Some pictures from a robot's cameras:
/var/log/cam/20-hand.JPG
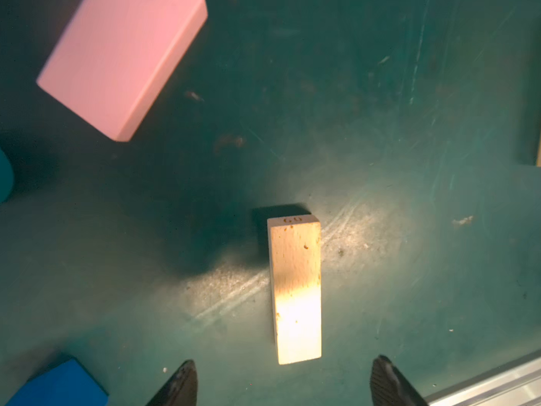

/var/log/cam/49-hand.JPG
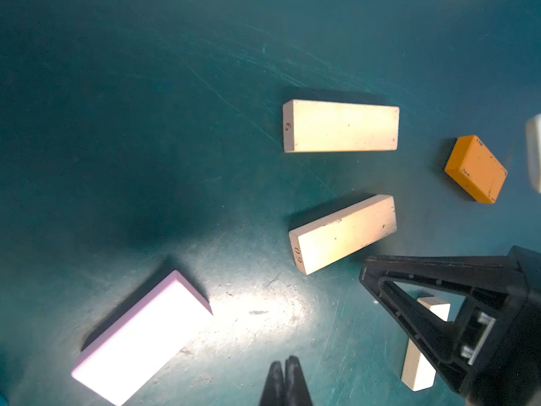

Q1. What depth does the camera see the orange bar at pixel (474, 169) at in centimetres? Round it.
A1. 19

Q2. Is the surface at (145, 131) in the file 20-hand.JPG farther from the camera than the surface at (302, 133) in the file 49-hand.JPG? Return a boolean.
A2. false

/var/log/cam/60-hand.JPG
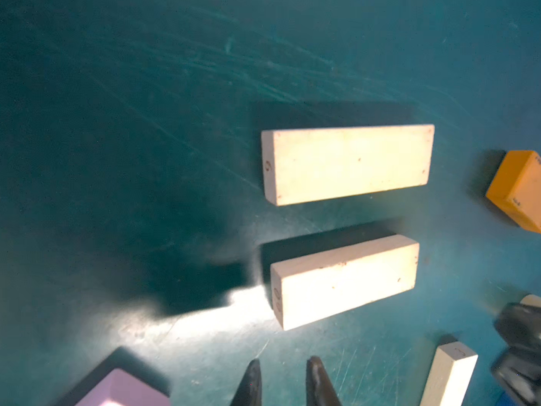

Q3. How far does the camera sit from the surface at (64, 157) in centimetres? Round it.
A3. 9

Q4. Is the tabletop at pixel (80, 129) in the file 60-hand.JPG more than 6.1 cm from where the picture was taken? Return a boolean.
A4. true

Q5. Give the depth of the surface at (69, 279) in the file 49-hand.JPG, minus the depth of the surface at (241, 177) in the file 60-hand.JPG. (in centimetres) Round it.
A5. 2

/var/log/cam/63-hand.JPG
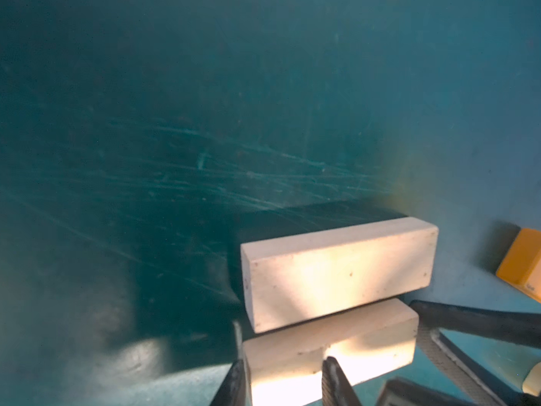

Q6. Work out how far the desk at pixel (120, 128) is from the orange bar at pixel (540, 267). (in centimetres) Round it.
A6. 20

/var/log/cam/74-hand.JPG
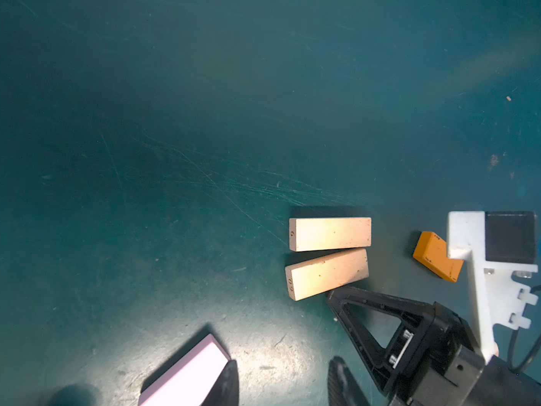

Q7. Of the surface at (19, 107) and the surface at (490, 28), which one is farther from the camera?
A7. surface at (490, 28)

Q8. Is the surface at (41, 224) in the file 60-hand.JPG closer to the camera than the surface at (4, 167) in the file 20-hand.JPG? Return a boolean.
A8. true

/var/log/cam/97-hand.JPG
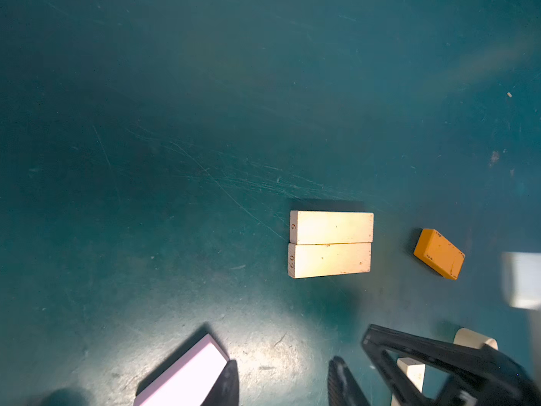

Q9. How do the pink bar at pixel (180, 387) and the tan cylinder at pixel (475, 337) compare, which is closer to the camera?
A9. pink bar

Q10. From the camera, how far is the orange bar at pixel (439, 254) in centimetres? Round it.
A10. 25

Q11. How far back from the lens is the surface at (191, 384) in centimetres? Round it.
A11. 17

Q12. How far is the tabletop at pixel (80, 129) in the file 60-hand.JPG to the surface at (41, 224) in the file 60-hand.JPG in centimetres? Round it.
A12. 3

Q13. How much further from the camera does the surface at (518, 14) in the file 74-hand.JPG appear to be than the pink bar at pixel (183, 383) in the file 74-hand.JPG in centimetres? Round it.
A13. 14

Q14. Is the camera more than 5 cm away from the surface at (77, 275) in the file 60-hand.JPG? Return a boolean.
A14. true

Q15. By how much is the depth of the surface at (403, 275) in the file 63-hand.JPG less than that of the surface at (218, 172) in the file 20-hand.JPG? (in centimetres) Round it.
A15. 3

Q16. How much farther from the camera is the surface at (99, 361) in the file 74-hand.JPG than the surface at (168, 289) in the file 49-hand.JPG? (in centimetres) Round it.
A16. 4

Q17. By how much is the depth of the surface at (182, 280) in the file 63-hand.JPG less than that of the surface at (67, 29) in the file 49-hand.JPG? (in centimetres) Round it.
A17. 3

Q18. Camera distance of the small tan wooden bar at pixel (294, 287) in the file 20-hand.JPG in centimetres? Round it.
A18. 12

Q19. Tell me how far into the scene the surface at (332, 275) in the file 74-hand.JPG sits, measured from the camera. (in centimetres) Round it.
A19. 21

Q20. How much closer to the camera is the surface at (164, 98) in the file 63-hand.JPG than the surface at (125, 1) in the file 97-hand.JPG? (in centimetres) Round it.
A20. 10

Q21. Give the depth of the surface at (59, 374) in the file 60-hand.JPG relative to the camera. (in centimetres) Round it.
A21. 10

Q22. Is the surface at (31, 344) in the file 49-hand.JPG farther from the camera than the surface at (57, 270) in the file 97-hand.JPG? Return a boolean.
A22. false

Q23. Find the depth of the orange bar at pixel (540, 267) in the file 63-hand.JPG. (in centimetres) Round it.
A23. 12

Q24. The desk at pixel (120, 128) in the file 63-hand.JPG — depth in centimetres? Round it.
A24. 7

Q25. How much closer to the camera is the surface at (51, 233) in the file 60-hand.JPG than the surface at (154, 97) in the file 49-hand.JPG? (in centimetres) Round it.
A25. 4

